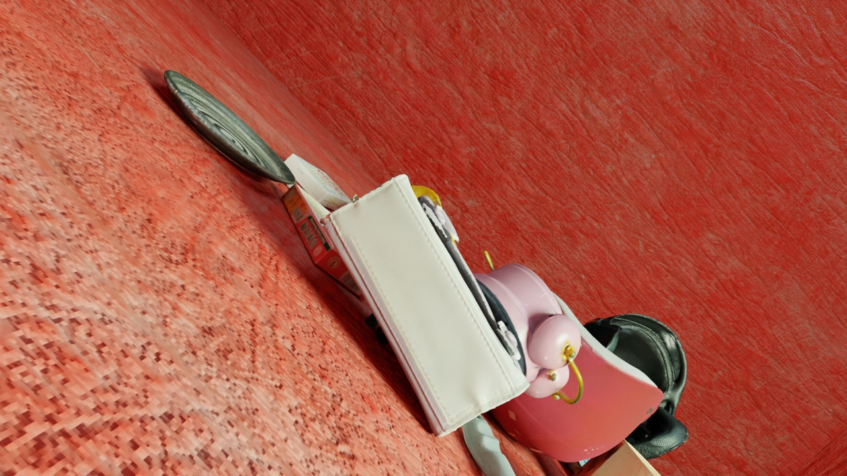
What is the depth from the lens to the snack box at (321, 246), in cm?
67.2
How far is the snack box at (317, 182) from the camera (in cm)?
96.9
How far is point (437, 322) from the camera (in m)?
0.484
